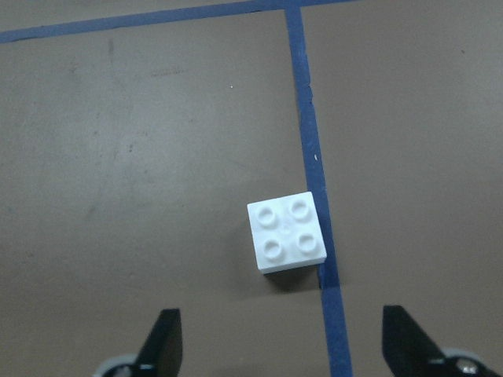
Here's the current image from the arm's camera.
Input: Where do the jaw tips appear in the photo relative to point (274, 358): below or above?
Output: above
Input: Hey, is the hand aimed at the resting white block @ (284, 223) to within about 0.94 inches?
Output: no
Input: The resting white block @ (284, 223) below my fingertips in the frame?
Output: no
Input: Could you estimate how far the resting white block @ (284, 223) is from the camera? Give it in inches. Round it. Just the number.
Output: 7
